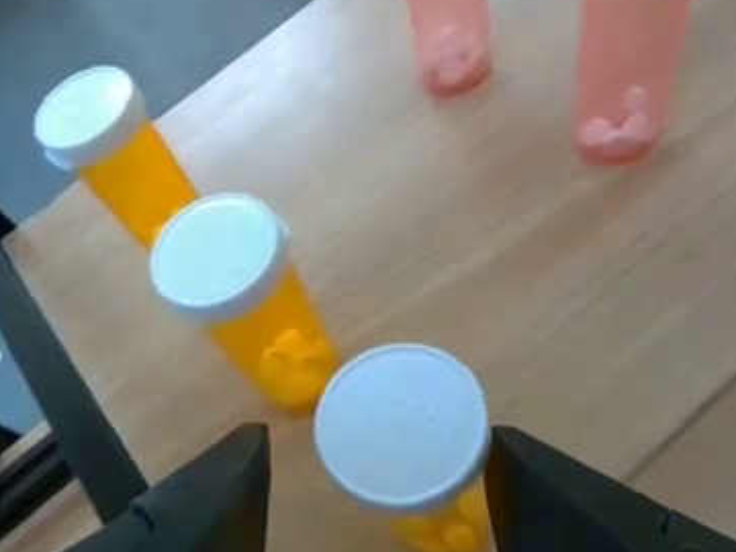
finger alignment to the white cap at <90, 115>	6.6 centimetres left, then 5.3 centimetres up.
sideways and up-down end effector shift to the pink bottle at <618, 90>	6.4 centimetres right, then 5.8 centimetres up.
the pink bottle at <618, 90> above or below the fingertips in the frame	Above.
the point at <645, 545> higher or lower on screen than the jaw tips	Lower.
